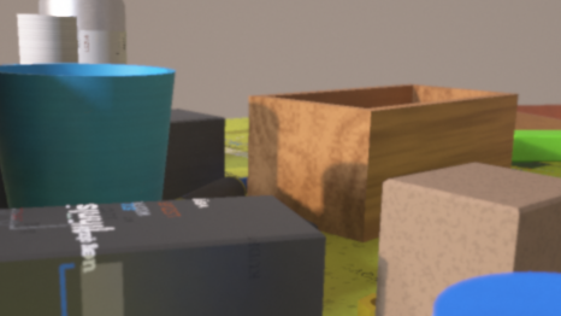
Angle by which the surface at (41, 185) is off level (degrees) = 83
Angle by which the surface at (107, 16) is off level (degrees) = 90
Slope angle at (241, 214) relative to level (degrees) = 0
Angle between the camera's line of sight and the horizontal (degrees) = 11
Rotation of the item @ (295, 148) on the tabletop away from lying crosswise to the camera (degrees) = 47
